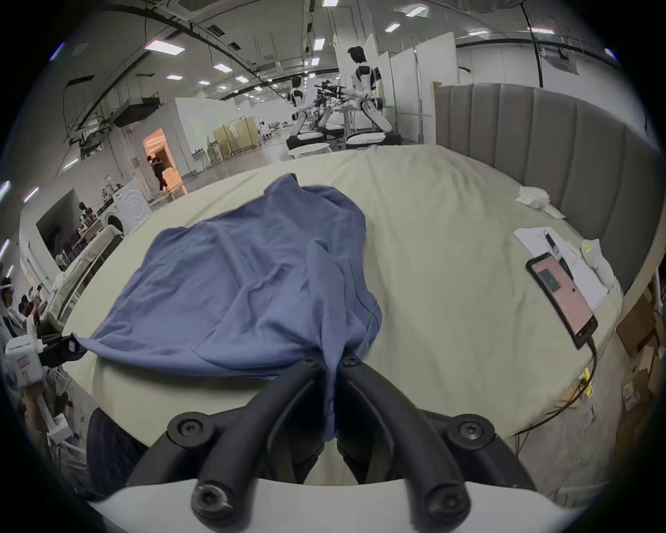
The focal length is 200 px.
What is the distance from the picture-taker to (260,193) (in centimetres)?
58.5

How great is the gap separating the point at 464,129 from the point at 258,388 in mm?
1060

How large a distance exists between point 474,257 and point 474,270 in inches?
1.15

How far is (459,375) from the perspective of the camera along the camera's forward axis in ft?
0.496

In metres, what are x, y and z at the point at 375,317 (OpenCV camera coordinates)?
(0.048, 0.056, 0.211)

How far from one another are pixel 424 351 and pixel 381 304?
7.5 centimetres

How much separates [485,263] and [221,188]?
1.007m

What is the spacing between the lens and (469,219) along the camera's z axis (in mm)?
323

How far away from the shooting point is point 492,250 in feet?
0.845

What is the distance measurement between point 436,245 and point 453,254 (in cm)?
3.2

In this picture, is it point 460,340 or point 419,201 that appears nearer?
point 460,340

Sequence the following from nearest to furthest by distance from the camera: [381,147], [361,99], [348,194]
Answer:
[348,194], [381,147], [361,99]

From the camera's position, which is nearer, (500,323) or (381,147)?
(500,323)

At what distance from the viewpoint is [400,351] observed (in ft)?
0.605

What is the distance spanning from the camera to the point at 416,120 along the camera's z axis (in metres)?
2.511

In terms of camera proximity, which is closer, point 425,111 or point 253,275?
point 253,275

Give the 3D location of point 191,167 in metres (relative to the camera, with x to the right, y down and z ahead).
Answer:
(-4.954, -3.469, 5.130)

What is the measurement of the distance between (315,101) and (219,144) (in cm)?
522.8

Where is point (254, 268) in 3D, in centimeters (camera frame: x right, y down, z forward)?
(-11.8, 0.2, 28.1)

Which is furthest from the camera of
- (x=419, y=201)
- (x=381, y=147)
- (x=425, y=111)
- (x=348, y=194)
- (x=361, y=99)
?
(x=425, y=111)

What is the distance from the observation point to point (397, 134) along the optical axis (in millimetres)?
2019

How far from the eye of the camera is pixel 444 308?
0.684 feet

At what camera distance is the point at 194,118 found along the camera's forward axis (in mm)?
4449
